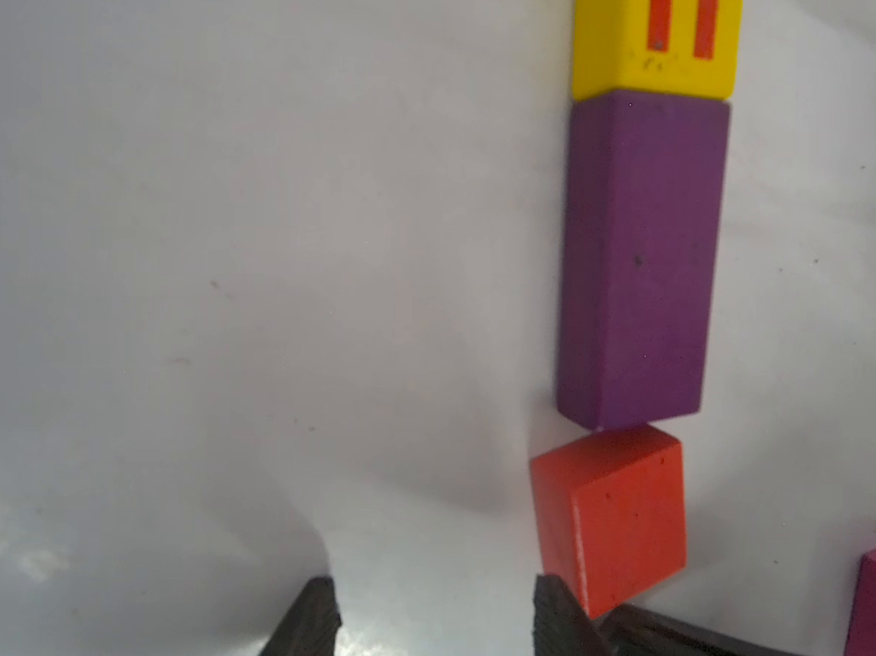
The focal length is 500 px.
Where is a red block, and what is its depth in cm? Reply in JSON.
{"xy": [606, 486], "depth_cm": 9.8}
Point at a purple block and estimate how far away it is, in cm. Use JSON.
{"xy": [645, 140], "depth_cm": 8.7}
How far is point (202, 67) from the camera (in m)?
0.073
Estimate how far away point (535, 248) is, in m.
0.100
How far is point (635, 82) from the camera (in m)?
0.085
